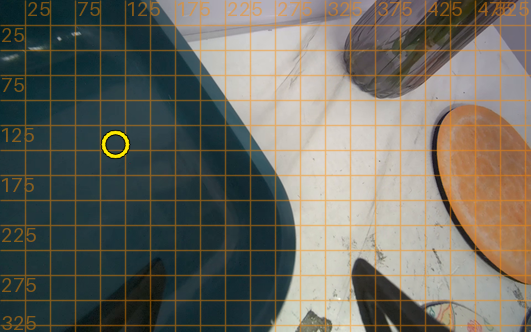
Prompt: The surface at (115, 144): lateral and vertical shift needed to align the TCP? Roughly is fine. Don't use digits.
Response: Left eleven centimetres / up four centimetres

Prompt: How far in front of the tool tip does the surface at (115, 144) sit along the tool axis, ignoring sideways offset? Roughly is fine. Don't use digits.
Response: Seven centimetres

